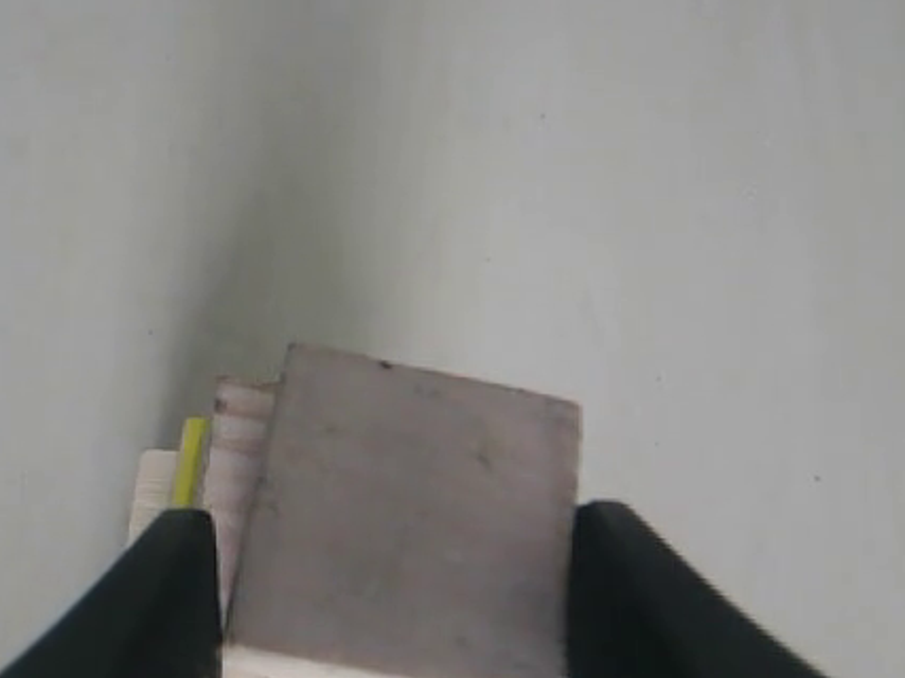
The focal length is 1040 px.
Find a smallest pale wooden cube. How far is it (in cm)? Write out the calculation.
Position in the image: (399, 587)
Edge pixels: (249, 525), (567, 562)
Span in pixels = √((567 − 249)² + (562 − 525)²) = 320 px
Real span ≈ 3.4 cm
Depth = focal length × real span / span in pixels = 1040 × 3.4 / 320 = 11.1 cm
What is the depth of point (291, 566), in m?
0.107
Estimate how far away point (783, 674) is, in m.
0.079
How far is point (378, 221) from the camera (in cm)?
41.3
